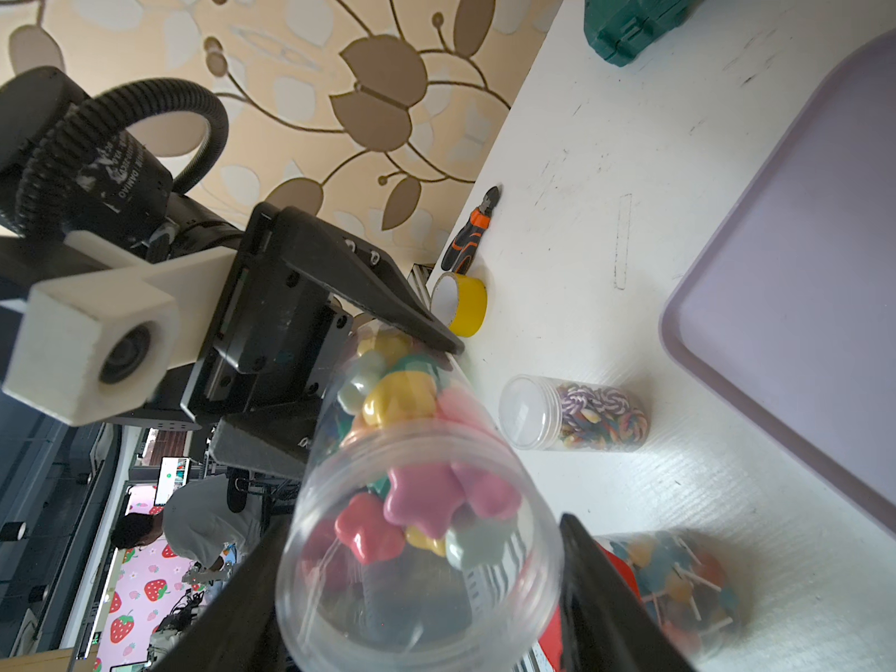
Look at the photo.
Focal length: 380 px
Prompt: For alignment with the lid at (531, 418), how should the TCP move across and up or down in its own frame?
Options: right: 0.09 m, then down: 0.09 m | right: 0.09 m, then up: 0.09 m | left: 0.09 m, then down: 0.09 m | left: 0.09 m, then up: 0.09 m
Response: right: 0.09 m, then down: 0.09 m

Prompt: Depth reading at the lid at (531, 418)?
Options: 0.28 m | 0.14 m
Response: 0.28 m

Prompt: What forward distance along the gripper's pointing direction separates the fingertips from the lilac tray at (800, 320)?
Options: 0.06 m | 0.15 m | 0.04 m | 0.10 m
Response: 0.15 m

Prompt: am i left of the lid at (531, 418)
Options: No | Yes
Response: Yes

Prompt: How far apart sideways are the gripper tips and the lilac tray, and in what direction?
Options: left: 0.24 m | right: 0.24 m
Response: right: 0.24 m

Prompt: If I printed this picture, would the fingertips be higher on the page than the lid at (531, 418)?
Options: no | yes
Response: no

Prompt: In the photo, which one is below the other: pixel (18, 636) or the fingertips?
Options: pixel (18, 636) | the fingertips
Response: pixel (18, 636)

